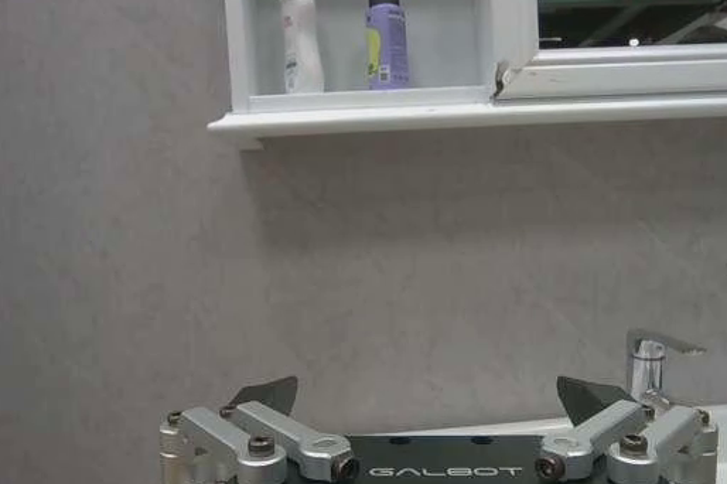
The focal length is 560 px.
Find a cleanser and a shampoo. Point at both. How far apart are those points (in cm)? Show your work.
Cleanser: pixel (299, 31), depth: about 60.9 cm
Shampoo: pixel (386, 37), depth: about 59.7 cm
Offset in the image plane: about 9.7 cm
Depth offset = 60.9 - 59.7 = 1.2 cm
Total distance = sqrt(offset in the image plane^2 + depth offset^2) = sqrt(9.7^2 + 1.2^2) = 9.8 cm
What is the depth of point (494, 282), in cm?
71.0
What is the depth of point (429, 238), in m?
0.702
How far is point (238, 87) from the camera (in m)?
0.582
